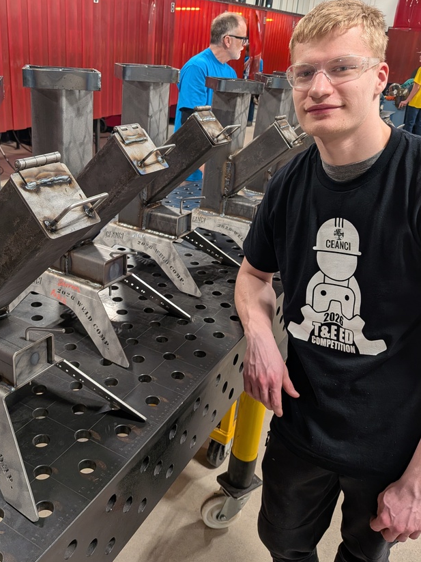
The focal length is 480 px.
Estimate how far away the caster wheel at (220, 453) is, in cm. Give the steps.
Edges: (213, 439), (213, 468)
Actual size ≈ 12.1 cm
Size in the image = 468 - 439 = 29 px
Depth = focal length · actual size / size in the image = 480 · 12.1 / 29 = 200.3 cm
